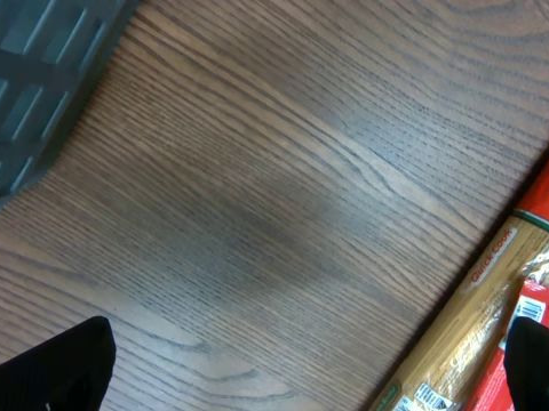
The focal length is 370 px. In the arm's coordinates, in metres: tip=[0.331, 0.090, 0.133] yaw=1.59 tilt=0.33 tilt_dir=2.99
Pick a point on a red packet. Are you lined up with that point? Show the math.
Red packet: pixel (546, 304)
Where the gripper would land: (290, 229)
Gap right in the picture ≈ 0.142 m
Gap up in the picture ≈ -0.035 m
Picture right, in the arm's axes = (cos(yaw), sin(yaw)) = (cos(1.59), sin(1.59)) = (-0.019, 1.000)
Picture up, in the arm's axes = (-sin(yaw), cos(yaw)) = (-1.000, -0.019)
Move = gap right × picture right + gap up × picture up = 0.142 × (-0.019, 1.000) + (-0.035) × (-1.000, -0.019) = (0.032, 0.143) m
New position = tip + move = (0.331, 0.090) + (0.032, 0.143) = (0.363, 0.233) m
Length of the move = √(0.032² + 0.143²) = 0.147 m
Lined up (within 0.02 m)? 0.147 ≥ 0.02, so no
